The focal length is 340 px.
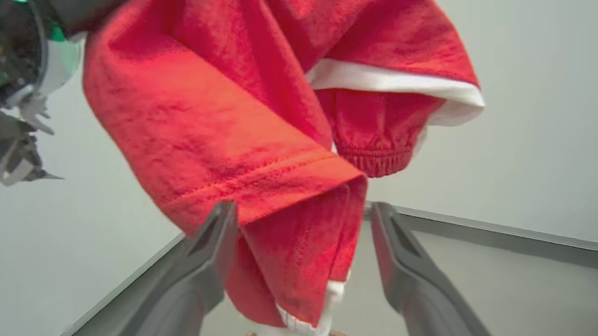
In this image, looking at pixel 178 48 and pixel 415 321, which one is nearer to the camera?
pixel 415 321

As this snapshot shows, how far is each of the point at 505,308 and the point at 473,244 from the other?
0.17 m

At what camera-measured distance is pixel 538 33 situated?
0.53 metres

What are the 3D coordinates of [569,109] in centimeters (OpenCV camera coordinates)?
(44.5, -9.6, 55.8)

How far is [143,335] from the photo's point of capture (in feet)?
0.21

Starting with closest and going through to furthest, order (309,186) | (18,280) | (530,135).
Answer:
(309,186), (18,280), (530,135)

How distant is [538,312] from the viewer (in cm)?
59.9

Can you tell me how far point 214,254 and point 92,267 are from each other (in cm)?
68.8

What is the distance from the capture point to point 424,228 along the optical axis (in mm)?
833

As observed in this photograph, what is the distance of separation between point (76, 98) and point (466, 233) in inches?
33.93

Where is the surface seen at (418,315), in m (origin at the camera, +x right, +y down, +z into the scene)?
(0.026, 0.032, 0.073)

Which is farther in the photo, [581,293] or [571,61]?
[581,293]

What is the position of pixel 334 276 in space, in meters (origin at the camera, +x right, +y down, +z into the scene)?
(0.015, 0.047, 0.144)

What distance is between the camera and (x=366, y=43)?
155 mm

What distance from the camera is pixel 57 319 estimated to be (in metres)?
0.58

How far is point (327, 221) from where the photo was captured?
0.14m

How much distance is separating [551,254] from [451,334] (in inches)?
33.14

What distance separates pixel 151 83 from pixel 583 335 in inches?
29.61

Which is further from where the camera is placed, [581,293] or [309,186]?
[581,293]

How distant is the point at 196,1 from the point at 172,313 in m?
0.12

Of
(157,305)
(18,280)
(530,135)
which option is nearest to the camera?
(157,305)

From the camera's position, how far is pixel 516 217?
2.226 ft

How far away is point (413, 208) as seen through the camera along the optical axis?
0.78 m
